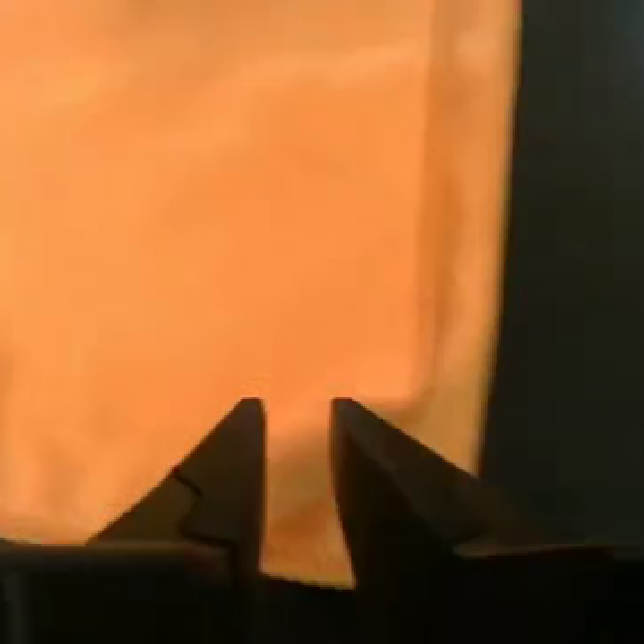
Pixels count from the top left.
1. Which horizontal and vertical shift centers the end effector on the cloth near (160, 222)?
The gripper is lined up with the cloth once it moves 0.036 m to the left and 0.026 m up.
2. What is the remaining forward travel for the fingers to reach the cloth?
The remaining forward travel before the fingers are even with the cloth is 0.076 m.
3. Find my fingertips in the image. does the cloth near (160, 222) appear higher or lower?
The cloth near (160, 222) is higher in the image.
